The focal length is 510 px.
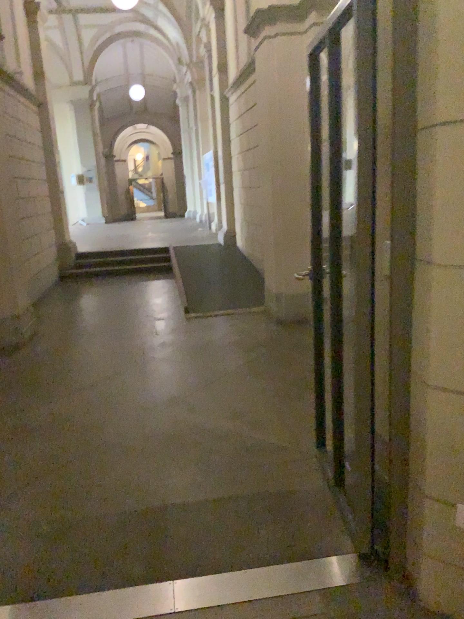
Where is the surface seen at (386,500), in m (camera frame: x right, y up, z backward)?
(0.58, -0.74, -1.93)

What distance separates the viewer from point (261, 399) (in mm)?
3645

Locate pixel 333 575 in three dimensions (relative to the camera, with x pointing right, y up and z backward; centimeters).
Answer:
(39, -105, -198)

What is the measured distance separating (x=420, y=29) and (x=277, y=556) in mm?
1963

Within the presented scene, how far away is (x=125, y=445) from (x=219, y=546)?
108 centimetres

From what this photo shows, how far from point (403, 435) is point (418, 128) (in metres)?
1.19

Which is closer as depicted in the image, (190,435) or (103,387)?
(190,435)

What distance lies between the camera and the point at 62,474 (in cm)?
277

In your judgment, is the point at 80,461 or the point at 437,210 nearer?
the point at 437,210

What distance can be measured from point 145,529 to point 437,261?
1682mm

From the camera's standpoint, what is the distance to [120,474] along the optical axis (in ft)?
9.00

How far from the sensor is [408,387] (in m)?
1.83

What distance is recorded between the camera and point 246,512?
237 centimetres

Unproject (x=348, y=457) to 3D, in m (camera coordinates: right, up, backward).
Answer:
(0.62, -0.82, -2.73)

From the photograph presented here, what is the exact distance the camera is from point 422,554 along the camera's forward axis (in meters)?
1.82

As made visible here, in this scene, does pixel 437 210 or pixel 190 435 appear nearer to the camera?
pixel 437 210

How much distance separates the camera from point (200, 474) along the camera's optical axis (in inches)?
107

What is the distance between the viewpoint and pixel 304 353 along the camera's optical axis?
4.55 m

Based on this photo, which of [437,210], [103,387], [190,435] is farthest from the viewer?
[103,387]

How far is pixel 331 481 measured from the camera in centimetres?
254

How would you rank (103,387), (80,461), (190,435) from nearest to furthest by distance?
(80,461)
(190,435)
(103,387)

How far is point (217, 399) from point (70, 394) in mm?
1130

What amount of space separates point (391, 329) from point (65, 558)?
168 cm
